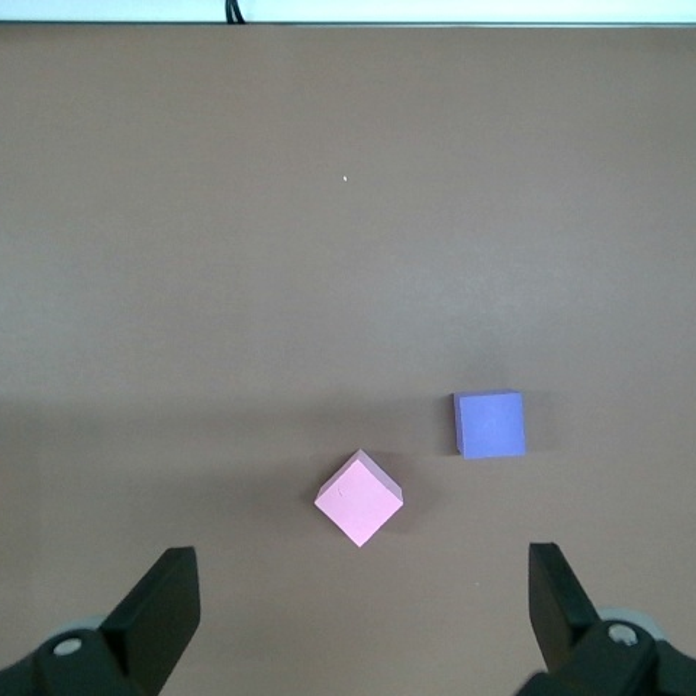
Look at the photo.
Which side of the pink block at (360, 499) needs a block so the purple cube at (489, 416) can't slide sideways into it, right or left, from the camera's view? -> right
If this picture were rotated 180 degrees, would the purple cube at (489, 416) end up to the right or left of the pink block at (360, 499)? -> left
